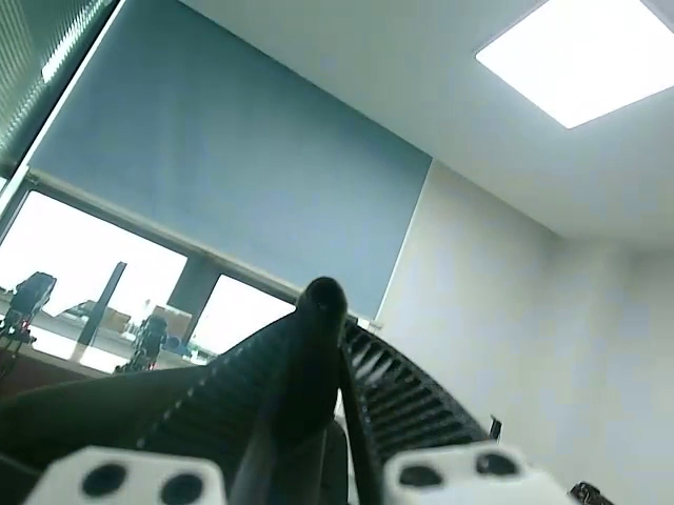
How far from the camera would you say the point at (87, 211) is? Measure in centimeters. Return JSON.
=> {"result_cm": 225.0}
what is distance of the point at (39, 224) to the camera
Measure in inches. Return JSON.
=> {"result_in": 87.5}
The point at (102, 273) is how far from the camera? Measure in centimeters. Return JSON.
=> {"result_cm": 232.4}
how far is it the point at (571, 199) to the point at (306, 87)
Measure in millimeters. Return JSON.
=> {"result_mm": 1701}
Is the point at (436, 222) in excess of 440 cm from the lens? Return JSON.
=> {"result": false}
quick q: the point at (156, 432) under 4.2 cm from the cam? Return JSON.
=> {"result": false}
